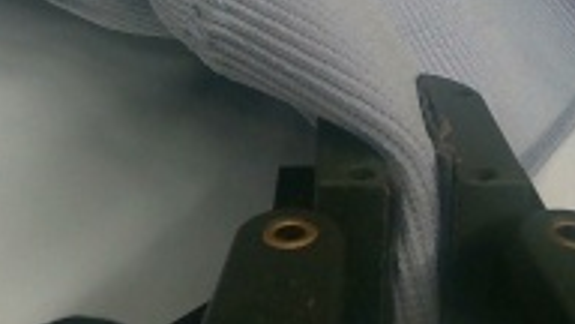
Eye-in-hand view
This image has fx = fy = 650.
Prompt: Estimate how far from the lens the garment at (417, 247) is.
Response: The garment at (417, 247) sits about 8.6 cm away.

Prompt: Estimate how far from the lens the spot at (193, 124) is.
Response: The spot at (193, 124) sits about 14.1 cm away.

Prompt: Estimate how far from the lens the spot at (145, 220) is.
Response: The spot at (145, 220) sits about 13.1 cm away.

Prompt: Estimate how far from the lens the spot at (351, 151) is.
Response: The spot at (351, 151) sits about 8.8 cm away.

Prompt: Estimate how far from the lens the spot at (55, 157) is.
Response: The spot at (55, 157) sits about 13.4 cm away.

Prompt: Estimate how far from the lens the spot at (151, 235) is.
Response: The spot at (151, 235) sits about 13.0 cm away.

